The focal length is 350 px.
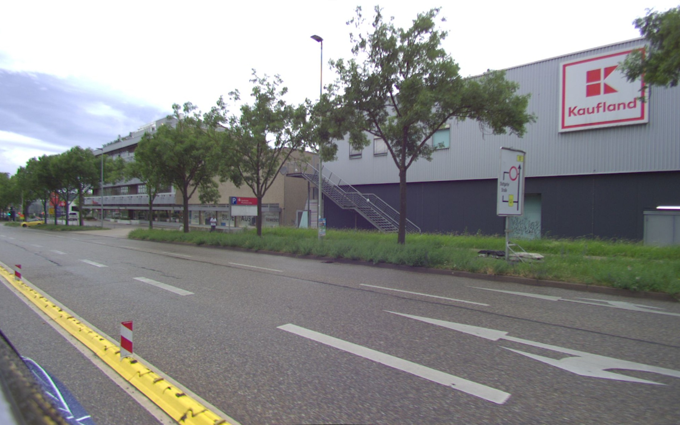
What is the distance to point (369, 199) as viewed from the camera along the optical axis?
29.5m

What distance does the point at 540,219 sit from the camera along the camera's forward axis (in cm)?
2256

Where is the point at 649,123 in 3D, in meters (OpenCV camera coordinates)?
(16.34, -4.45, 18.32)

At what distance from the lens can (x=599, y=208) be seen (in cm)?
1985

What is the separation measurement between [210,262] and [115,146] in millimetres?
79479

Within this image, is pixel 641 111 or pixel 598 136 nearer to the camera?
pixel 641 111

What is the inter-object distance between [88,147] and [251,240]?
43.3m

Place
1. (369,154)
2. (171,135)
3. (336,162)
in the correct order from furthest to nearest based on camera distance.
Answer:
(336,162), (369,154), (171,135)

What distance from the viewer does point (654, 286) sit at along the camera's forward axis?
7.25 metres

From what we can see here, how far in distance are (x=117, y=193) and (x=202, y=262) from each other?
8054 cm

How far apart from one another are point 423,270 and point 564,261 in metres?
3.68

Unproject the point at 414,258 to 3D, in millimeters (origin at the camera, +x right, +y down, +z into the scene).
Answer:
(2503, 1417, 11010)

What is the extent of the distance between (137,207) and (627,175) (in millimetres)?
71004

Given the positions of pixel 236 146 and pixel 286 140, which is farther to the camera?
pixel 286 140

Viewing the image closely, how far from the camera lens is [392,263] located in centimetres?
1146

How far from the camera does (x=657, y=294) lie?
7.14 m

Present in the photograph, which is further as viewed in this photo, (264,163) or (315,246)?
(264,163)

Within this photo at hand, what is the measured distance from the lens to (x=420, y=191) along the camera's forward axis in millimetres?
27128

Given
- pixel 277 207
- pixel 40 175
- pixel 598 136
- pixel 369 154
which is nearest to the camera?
pixel 598 136

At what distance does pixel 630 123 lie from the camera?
1883cm

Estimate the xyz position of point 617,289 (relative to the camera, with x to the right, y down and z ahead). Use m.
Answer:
(6.06, 1.62, 7.56)

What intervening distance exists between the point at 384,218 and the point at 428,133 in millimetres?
15351

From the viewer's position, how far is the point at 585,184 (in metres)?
20.3
